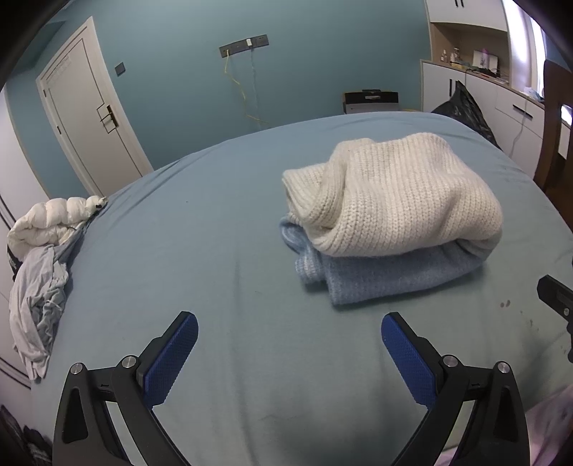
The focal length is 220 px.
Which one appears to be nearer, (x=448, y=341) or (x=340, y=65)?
(x=448, y=341)

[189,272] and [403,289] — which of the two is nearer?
[403,289]

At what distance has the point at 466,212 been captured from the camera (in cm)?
15.2

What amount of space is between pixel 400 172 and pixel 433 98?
1.65 m

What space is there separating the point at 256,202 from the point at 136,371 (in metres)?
0.43

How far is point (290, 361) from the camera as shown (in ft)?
0.82

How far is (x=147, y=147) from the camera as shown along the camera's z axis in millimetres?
1521

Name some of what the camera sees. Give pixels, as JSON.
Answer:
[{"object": "crumpled grey garment", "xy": [36, 297]}, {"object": "white puffer jacket", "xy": [53, 219]}, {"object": "white door", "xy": [86, 118]}]

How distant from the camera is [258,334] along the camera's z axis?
281 millimetres

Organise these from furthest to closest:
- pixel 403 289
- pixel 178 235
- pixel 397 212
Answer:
pixel 178 235
pixel 403 289
pixel 397 212

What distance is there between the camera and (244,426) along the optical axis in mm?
202

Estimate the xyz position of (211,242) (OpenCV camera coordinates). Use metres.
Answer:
(-0.150, -0.010, 0.412)

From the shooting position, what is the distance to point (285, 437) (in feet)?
0.62

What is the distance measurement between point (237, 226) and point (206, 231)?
71 mm

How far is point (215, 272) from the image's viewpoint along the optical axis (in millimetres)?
362

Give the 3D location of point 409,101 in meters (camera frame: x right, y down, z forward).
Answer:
(0.962, -1.172, 1.290)

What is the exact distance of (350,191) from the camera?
0.18 m

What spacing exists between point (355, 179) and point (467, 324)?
0.842ft
